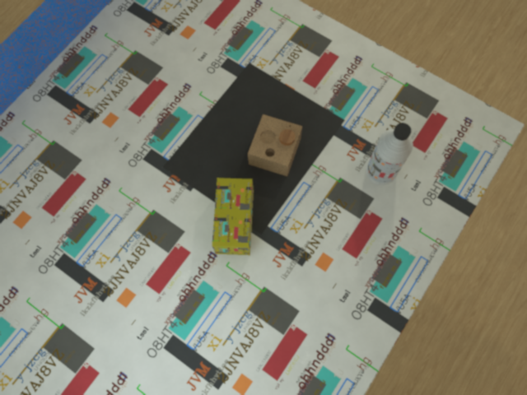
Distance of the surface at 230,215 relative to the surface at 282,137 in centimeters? 19.9
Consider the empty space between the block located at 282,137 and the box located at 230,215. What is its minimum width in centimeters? 5.6
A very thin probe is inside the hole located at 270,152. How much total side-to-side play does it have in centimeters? 2.0
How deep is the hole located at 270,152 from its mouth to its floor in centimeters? 1.9
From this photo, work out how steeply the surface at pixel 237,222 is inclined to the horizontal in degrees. 0
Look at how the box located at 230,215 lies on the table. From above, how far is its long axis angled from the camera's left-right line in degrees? 88
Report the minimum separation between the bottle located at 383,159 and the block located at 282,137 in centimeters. 15.7
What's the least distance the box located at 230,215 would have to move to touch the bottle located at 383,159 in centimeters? 24.9
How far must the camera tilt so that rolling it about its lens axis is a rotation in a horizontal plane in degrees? 19
